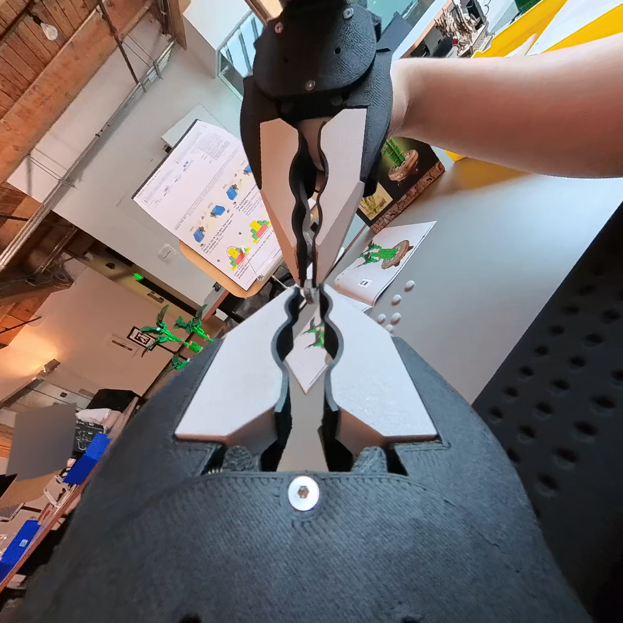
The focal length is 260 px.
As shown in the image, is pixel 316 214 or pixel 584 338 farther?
pixel 316 214

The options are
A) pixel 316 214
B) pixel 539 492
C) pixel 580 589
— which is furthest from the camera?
pixel 316 214

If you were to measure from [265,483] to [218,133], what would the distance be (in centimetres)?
79.5

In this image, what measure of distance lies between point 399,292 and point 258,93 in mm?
343

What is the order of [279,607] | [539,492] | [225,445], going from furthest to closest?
[539,492] > [225,445] > [279,607]

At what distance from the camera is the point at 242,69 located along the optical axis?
3.80 meters

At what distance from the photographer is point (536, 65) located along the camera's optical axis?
0.645 feet

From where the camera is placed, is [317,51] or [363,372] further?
[317,51]

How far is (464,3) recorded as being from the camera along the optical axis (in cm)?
200.0

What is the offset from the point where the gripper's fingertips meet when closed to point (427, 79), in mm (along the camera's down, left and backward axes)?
(-174, -95, -59)

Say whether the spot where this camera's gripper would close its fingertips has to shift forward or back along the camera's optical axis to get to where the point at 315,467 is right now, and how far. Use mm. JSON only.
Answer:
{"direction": "forward", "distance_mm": 197}

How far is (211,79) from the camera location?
13.047 ft

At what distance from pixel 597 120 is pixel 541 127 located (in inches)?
1.31

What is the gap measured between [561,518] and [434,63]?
333 millimetres

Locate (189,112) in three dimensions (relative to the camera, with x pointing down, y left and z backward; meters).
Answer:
(-3.010, 1.849, -3.945)

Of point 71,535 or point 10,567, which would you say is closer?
point 71,535

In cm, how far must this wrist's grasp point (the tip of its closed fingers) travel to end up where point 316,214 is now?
57.5

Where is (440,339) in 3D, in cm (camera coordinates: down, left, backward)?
(3.4, -15.8, -32.1)

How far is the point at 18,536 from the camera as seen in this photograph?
6.218 ft

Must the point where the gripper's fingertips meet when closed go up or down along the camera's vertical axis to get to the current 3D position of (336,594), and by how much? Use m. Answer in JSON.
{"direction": "down", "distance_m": 0.057}

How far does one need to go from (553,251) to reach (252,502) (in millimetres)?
367

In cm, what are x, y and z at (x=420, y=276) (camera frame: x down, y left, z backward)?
(-5.5, -17.4, -41.8)

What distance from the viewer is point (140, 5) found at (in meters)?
3.10

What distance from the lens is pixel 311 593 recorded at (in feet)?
0.13

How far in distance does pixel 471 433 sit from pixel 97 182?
517.0 centimetres

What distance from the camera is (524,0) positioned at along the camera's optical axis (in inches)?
22.17

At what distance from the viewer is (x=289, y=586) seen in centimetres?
4.0
